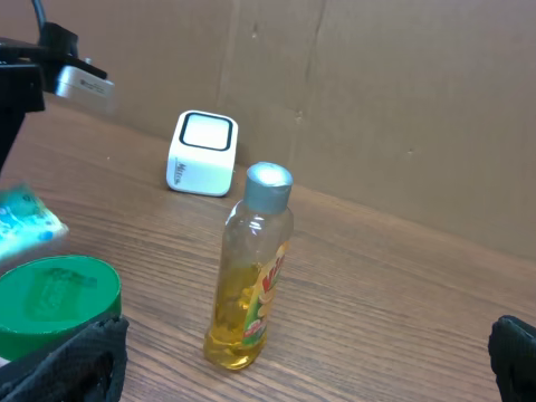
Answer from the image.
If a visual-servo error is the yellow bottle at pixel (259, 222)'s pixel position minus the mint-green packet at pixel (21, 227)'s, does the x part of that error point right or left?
right

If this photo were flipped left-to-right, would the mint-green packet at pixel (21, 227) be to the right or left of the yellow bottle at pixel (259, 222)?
right

